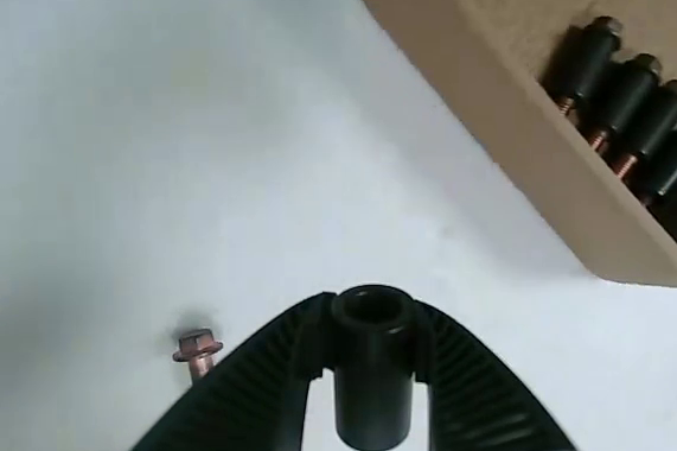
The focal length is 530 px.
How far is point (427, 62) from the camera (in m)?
0.24
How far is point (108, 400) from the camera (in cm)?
21.7
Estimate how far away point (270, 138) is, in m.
0.23
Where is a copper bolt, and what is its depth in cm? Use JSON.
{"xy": [198, 345], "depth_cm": 21.0}
